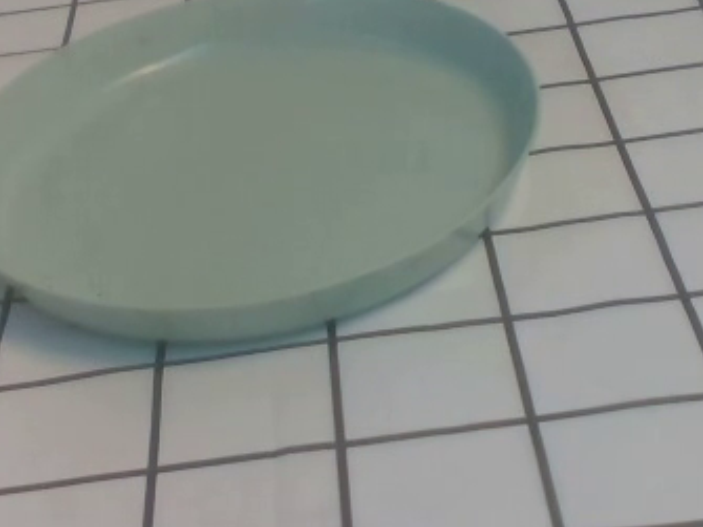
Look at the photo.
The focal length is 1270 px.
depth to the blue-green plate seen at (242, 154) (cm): 42.8
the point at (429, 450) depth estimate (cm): 31.6
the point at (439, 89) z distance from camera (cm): 44.1
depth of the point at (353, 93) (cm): 44.8
